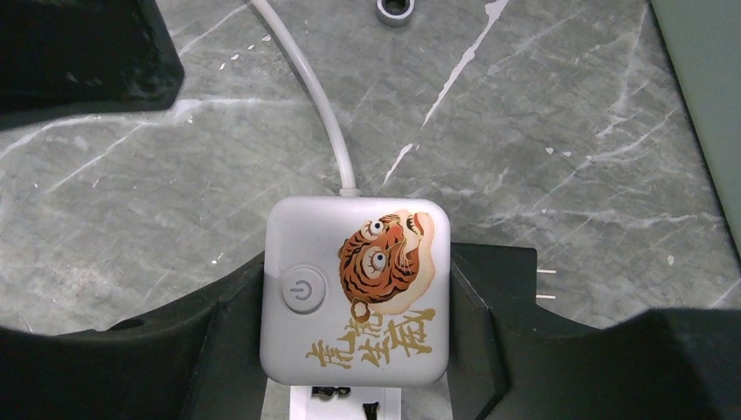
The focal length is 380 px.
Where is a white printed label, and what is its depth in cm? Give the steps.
Pixel: (345, 398)
Edges: (290, 403), (400, 403)
Size in the image = 400 - 290 = 110 px
Physical size ~ 4.9 cm
Distance from the camera = focal length * physical size / size in the image = 380 * 4.9 / 110 = 16.9 cm
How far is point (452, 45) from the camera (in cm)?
22.1
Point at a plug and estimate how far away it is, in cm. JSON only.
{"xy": [511, 270], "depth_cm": 18.1}
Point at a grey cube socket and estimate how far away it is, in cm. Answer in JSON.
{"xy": [356, 289], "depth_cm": 11.0}
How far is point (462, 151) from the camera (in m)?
0.214
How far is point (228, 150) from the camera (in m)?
0.204
